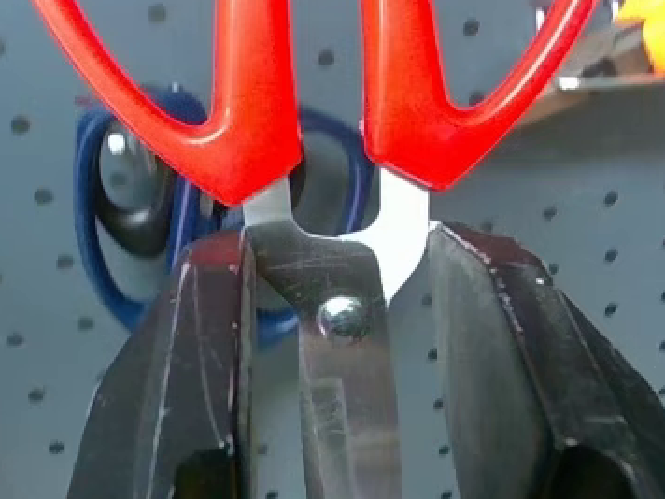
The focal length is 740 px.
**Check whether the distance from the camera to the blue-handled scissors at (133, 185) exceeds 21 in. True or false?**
False.

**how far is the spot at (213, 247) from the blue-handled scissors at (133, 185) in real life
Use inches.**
5.4

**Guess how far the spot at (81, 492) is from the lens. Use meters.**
0.066

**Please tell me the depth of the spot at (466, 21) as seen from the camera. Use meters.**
0.229

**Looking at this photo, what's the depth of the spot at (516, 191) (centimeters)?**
26.1

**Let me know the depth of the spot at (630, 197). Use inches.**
10.7

